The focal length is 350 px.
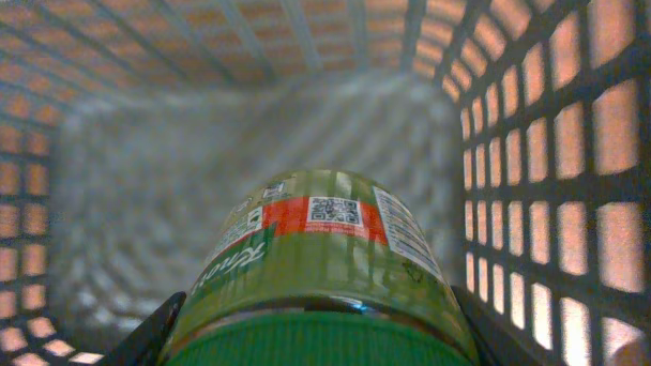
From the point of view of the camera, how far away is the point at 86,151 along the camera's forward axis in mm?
318

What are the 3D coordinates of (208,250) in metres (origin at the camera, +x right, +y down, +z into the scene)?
(-0.102, 0.059, 0.300)

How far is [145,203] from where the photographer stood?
1.018ft

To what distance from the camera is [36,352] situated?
25.8 centimetres

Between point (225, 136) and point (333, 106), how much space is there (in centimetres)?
9.7

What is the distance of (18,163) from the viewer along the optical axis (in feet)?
0.944

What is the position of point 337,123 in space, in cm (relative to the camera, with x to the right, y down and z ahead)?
(1.0, -4.9, 28.5)

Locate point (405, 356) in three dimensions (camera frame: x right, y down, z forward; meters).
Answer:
(0.013, 0.028, 0.057)

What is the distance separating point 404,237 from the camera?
8.5 cm

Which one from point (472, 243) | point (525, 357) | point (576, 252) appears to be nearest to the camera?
point (525, 357)

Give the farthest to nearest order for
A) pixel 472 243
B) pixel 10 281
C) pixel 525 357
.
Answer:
pixel 10 281, pixel 472 243, pixel 525 357

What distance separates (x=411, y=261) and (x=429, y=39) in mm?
196

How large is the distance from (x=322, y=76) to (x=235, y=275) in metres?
0.233

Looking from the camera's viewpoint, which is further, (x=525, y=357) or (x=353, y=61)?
(x=353, y=61)

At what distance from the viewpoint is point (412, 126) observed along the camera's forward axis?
0.276 meters

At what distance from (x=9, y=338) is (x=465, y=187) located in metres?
0.349

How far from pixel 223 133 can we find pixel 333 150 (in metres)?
0.098

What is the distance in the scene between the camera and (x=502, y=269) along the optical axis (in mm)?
195

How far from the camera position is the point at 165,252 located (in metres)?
0.306

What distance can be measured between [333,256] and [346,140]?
220 mm

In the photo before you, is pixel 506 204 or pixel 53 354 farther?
pixel 53 354

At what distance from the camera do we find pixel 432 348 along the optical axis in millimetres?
61

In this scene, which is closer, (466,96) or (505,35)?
(505,35)
